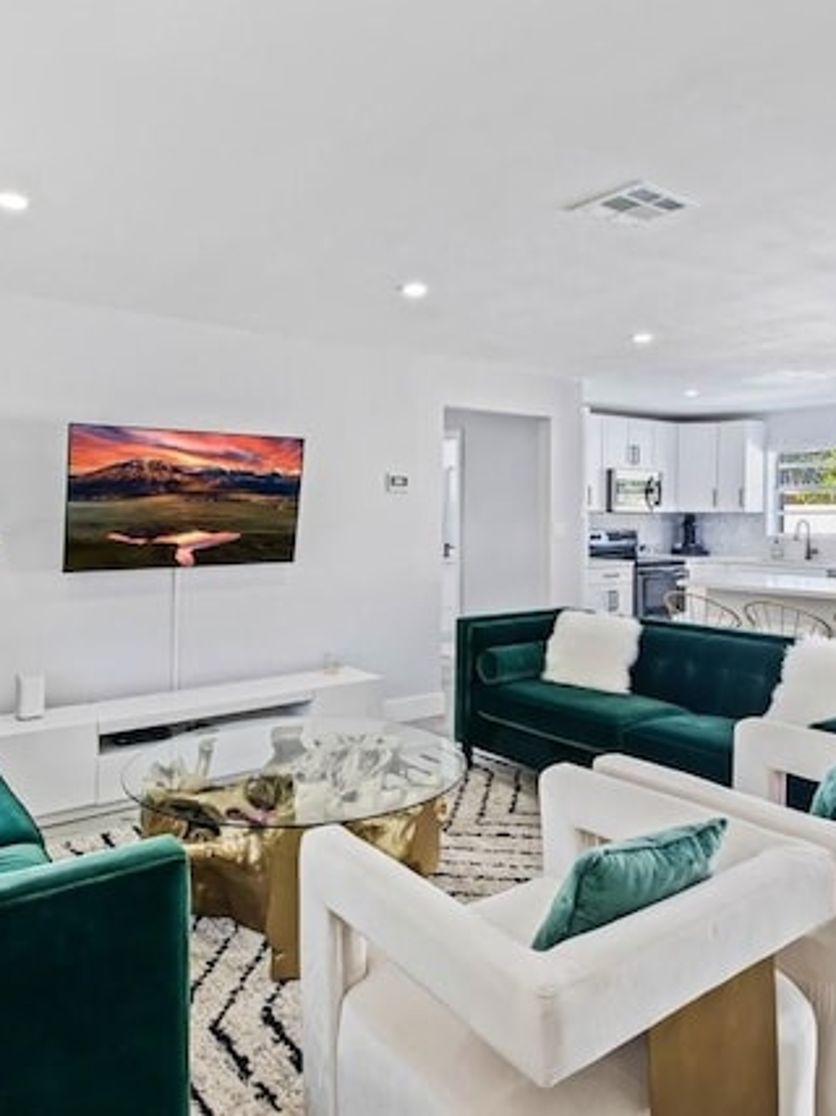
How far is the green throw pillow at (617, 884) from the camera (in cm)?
150.5
